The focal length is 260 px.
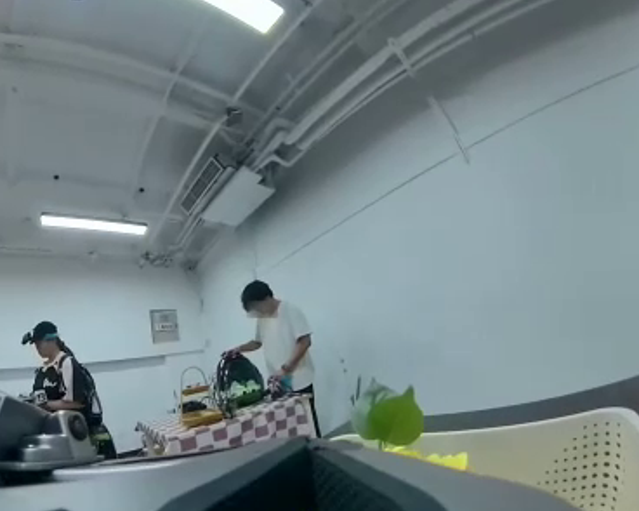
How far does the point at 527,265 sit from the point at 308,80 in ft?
6.92

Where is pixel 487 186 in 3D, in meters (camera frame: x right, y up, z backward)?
(1.095, 0.485, -1.600)

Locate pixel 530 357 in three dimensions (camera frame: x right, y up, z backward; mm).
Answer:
(1282, -550, -1262)

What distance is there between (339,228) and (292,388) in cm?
142.6

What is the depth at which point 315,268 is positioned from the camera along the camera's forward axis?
8.302 ft

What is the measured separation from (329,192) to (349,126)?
0.66m

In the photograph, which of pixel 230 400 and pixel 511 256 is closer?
pixel 230 400

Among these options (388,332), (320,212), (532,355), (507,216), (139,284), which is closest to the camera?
(532,355)

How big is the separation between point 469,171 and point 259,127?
1.86 meters

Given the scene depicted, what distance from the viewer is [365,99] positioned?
1903mm

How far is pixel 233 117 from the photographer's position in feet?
6.04

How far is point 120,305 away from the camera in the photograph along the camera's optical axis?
330.2cm

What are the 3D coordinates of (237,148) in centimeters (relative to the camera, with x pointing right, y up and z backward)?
(-81.0, 109.4, -256.1)

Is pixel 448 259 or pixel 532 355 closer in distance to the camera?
pixel 532 355

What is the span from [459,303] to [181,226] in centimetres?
360.0

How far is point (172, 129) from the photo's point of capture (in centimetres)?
241.3

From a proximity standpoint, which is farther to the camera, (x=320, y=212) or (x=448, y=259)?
(x=320, y=212)

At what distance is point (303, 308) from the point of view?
8.450 ft

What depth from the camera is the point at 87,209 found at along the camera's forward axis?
2768mm

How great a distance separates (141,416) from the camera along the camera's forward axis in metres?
2.84

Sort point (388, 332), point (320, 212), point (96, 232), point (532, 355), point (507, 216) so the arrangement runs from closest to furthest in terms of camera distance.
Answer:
1. point (532, 355)
2. point (507, 216)
3. point (388, 332)
4. point (320, 212)
5. point (96, 232)

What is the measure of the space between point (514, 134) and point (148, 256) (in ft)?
13.83

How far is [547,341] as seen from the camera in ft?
3.98
